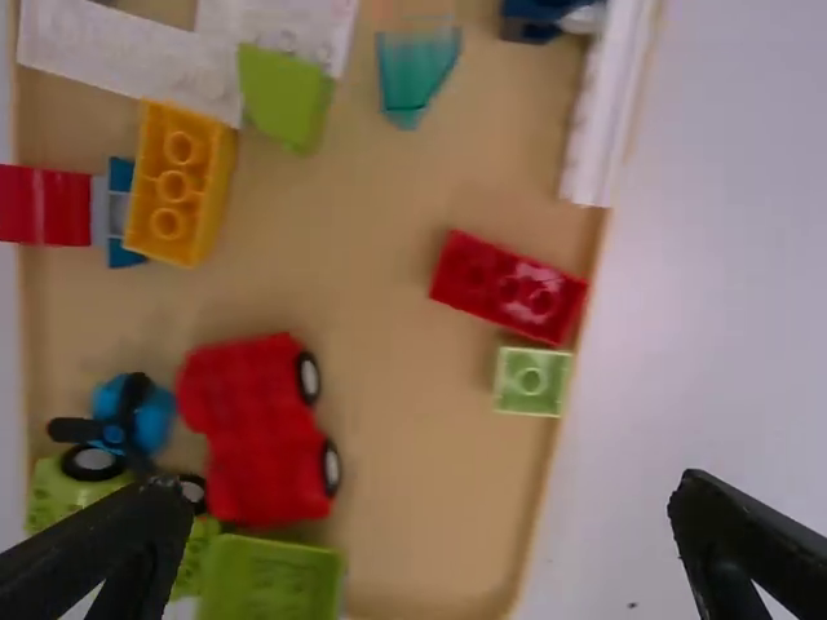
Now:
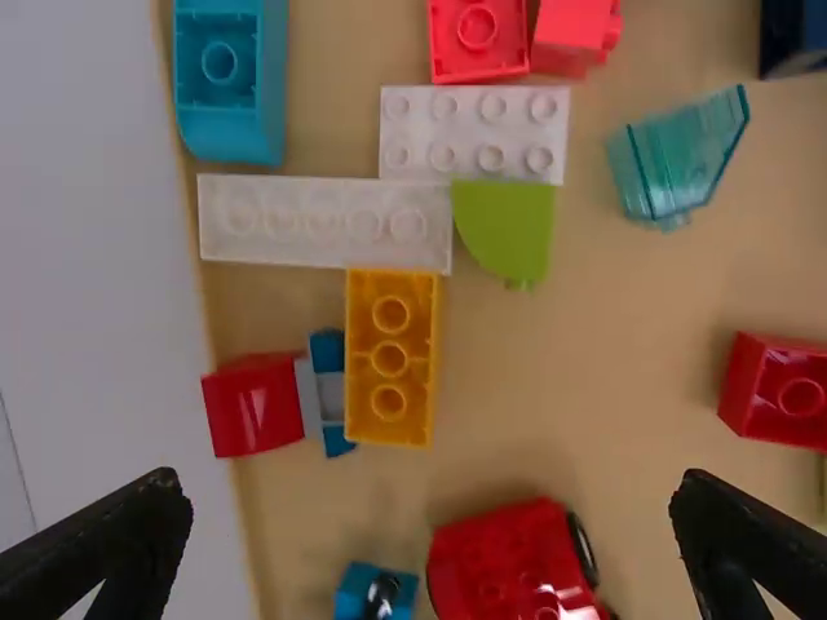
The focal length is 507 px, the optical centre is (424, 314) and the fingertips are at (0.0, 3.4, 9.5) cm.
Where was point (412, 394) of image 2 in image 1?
[189, 222]
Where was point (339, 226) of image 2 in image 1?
[151, 64]
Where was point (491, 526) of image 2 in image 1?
[237, 346]
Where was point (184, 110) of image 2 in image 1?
out of view
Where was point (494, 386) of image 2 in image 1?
[265, 237]
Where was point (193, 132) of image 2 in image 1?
out of view
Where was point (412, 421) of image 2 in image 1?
[185, 244]
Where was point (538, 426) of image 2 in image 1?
[296, 278]
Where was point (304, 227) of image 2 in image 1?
[120, 57]
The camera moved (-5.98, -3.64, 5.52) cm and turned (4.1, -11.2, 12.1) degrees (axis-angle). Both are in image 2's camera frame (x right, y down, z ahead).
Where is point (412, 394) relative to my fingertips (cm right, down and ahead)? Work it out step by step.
Match in image 1: (189, 222)
Lens distortion: small
With the camera's turn undone = (189, 222) rotated by (-4.1, 11.2, -12.1) degrees = (292, 301)
Shift in x = 292 - 412 = -120 px
Pixels from centre = 292 - 424 = -132 px
Depth = (focal length * move right - pixels from centre * move ahead) / shift = (507 * (-5.98) - (-132) * 5.52) / (-120) = (-3031.86 - (-728.64)) / (-120) = -2303.22 / (-120) = 19.2 cm
Right of the camera = (x - centre x) * depth / focal length = (412 - 424) * 19.2 / 507 = -0.5 cm
Down from the camera = (y - centre y) * depth / focal length = (394 - 314) * 19.2 / 507 = 3.0 cm
Offset = (right, down, depth) - fingertips = (-0.5, 3.0, 19.2) - (0.0, 3.4, 9.5) = (-0.5, -0.4, 9.7) cm
Would the fingertips close on that exact spot? no
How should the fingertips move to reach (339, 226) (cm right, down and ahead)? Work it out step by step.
Match in image 1: (151, 64)
Lens distortion: small
With the camera's turn undone = (151, 64) rotated by (-4.1, 11.2, -12.1) degrees = (236, 172)
Shift in x = 236 - 339 = -103 px
Pixels from centre = 236 - 424 = -188 px
Depth = (focal length * move right - pixels from centre * move ahead) / shift = (507 * (-5.98) - (-188) * 5.52) / (-103) = (-3031.86 - (-1037.76)) / (-103) = -1994.1 / (-103) = 19.4 cm
Right of the camera = (x - centre x) * depth / focal length = (339 - 424) * 19.4 / 507 = -3.3 cm
Down from the camera = (y - centre y) * depth / focal length = (226 - 314) * 19.4 / 507 = -3.4 cm
Offset = (right, down, depth) - fingertips = (-3.3, -3.4, 19.4) - (0.0, 3.4, 9.5) = (-3.3, -6.8, 9.9) cm
Would the fingertips close on that exact spot? no
